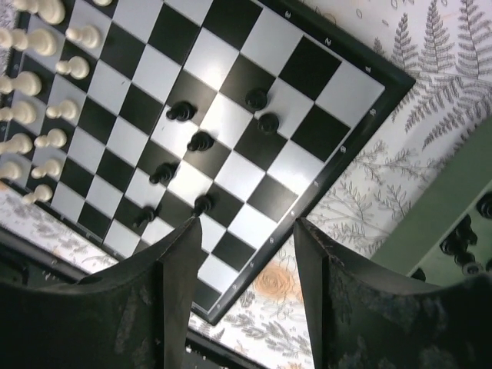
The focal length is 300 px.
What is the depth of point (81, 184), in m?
0.281
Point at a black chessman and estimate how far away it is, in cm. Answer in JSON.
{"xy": [181, 111], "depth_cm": 22.4}
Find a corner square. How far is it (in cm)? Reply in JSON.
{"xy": [311, 65], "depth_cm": 20.2}
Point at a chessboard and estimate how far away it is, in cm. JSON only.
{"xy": [223, 111], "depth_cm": 22.6}
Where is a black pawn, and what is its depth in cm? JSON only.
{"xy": [202, 141], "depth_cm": 23.6}
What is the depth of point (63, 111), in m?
0.246
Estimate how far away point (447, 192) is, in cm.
19.7
